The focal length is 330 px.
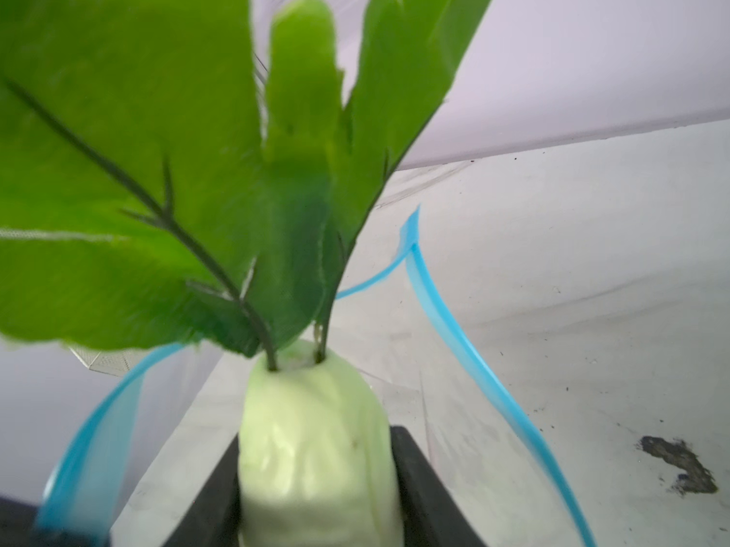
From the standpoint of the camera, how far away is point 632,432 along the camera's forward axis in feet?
0.769

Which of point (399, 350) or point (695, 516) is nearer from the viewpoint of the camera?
point (695, 516)

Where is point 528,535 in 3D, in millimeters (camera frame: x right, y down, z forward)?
(100, 154, 231)

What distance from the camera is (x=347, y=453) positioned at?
6.9 cm

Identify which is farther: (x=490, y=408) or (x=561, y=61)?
(x=561, y=61)

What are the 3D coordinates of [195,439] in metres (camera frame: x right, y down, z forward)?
(-0.248, 0.226, 0.456)

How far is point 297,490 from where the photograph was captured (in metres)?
0.065

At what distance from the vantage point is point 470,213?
414 millimetres

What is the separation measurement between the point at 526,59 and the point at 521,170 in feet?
0.361

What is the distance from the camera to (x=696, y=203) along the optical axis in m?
0.290

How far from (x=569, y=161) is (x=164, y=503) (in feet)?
2.061

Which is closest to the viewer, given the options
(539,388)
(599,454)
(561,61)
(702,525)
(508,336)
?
(702,525)

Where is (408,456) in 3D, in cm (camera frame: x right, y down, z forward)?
(1.0, 4.1, 8.2)

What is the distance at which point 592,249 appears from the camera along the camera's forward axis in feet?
1.025

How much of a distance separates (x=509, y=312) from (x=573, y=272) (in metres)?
0.060

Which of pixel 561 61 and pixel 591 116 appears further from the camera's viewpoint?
pixel 591 116

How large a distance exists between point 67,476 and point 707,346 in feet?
1.074

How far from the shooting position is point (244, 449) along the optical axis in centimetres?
7.2

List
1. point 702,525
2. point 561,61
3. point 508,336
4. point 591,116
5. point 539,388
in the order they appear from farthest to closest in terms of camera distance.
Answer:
point 591,116 → point 561,61 → point 508,336 → point 539,388 → point 702,525

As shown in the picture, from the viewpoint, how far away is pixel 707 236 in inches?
10.78

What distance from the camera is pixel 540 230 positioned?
0.350 metres

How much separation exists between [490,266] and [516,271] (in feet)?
0.084

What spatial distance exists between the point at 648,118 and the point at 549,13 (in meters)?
0.141
